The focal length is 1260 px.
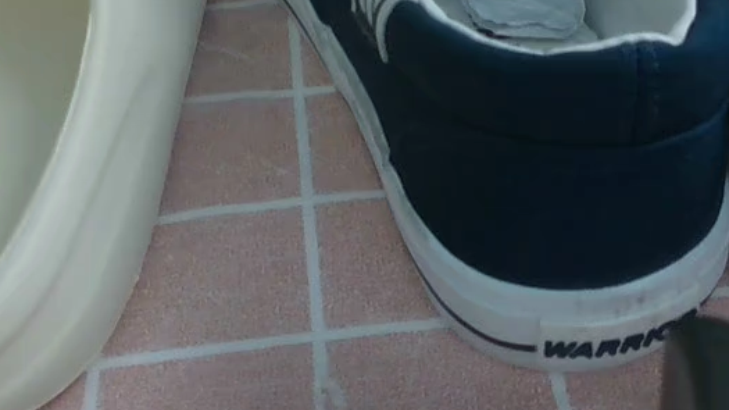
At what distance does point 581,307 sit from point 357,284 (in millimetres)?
56

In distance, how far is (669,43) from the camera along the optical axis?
22.9cm

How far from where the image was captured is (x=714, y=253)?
0.889 feet

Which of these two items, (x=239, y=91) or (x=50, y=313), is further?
(x=239, y=91)

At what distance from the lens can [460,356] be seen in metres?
0.281

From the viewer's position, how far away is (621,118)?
0.232 meters

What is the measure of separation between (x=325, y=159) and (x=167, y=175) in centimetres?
4.1

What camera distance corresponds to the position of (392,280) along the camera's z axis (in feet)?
0.971

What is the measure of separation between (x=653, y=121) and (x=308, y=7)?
0.120 m

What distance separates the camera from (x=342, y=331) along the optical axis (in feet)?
0.942

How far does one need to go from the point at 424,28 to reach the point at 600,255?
5.8cm

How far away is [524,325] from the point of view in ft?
0.886

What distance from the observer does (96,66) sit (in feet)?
0.948

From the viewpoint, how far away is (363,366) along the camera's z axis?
281 millimetres

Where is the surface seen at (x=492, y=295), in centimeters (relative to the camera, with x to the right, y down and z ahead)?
(2.7, 1.9, 26.8)

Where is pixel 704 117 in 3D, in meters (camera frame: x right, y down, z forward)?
(0.064, -0.017, 0.240)

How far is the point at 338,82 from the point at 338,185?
0.031 m

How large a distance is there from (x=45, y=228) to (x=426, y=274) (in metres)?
0.084

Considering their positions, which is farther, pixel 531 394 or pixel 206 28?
pixel 206 28

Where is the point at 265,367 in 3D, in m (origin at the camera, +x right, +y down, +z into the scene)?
(-0.022, 0.036, 0.282)
